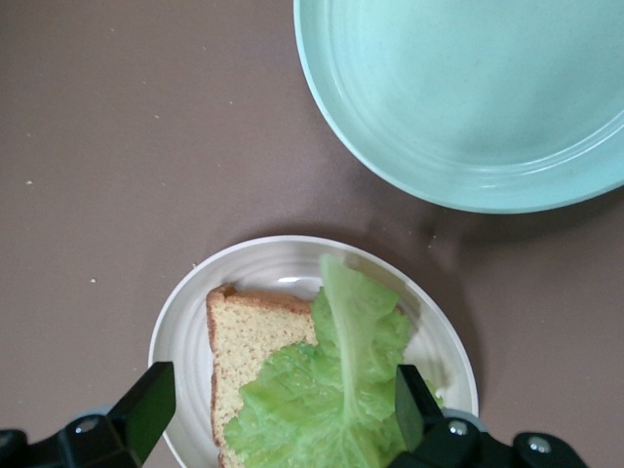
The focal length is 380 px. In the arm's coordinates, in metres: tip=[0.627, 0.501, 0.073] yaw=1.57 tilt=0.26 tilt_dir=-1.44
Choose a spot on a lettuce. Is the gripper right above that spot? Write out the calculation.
Lettuce: at (319, 402)
Going straight down, the gripper lands at: (314, 333)
Gap right in the picture ≈ 0.003 m
Gap up in the picture ≈ -0.037 m
Picture right, in the arm's axes = (cos(yaw), sin(yaw)) = (cos(1.57), sin(1.57)) = (0.001, 1.000)
Picture up, in the arm's axes = (-sin(yaw), cos(yaw)) = (-1.000, 0.001)
Move = gap right * picture right + gap up * picture up = 0.003 * (0.001, 1.000) + (-0.037) * (-1.000, 0.001) = (0.037, 0.003) m
Target = tip + move = (0.627, 0.501) + (0.037, 0.003) = (0.664, 0.504) m
Length of the move = sqrt(0.037^2 + 0.003^2) = 0.037 m
Lined up (within 0.02 m)? 0.037 >= 0.02, so no
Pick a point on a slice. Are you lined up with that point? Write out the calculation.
Slice: at (252, 324)
Going straight down, the gripper lands at: (314, 333)
Gap right in the picture ≈ -0.041 m
Gap up in the picture ≈ -0.002 m
Picture right, in the arm's axes = (cos(yaw), sin(yaw)) = (cos(1.57), sin(1.57)) = (0.001, 1.000)
Picture up, in the arm's axes = (-sin(yaw), cos(yaw)) = (-1.000, 0.001)
Move = gap right * picture right + gap up * picture up = -0.041 * (0.001, 1.000) + (-0.002) * (-1.000, 0.001) = (0.002, -0.041) m
Target = tip + move = (0.627, 0.501) + (0.002, -0.041) = (0.629, 0.460) m
Length of the move = sqrt(0.002^2 + (-0.041)^2) = 0.041 m
Lined up (within 0.02 m)? 0.041 >= 0.02, so no
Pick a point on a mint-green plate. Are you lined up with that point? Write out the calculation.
Mint-green plate: at (482, 104)
Going straight down, the gripper lands at: (314, 333)
Gap right in the picture ≈ 0.083 m
Gap up in the picture ≈ 0.120 m
Picture right, in the arm's axes = (cos(yaw), sin(yaw)) = (cos(1.57), sin(1.57)) = (0.001, 1.000)
Picture up, in the arm's axes = (-sin(yaw), cos(yaw)) = (-1.000, 0.001)
Move = gap right * picture right + gap up * picture up = 0.083 * (0.001, 1.000) + 0.120 * (-1.000, 0.001) = (-0.120, 0.083) m
Target = tip + move = (0.627, 0.501) + (-0.120, 0.083) = (0.507, 0.584) m
Length of the move = sqrt((-0.120)^2 + 0.083^2) = 0.146 m
Lined up (within 0.02 m)? 0.146 >= 0.02, so no
